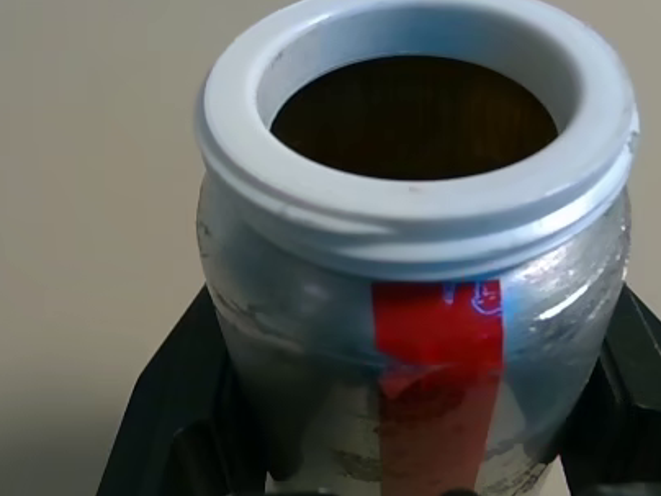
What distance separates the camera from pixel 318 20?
0.083 metres

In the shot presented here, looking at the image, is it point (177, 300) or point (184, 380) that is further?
point (177, 300)

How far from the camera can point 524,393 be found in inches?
2.88

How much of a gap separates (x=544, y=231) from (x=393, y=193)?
0.050 feet

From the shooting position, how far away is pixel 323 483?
0.295ft

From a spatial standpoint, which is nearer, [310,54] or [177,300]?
[310,54]

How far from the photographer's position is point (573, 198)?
0.208 ft

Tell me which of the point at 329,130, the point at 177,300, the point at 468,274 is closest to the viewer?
the point at 468,274

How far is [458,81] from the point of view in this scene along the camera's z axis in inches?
3.49

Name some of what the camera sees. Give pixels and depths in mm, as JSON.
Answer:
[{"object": "bottle", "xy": [416, 261], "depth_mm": 62}]

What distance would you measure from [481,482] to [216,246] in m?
0.046

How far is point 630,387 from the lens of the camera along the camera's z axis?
80mm

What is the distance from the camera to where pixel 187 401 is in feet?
0.273

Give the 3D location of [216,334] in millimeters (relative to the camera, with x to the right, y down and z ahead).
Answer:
(-16, 12, 95)

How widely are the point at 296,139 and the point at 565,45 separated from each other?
3.8cm

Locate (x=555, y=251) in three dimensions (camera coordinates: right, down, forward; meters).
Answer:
(0.023, 0.000, 0.066)

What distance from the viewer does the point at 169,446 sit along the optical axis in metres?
0.078
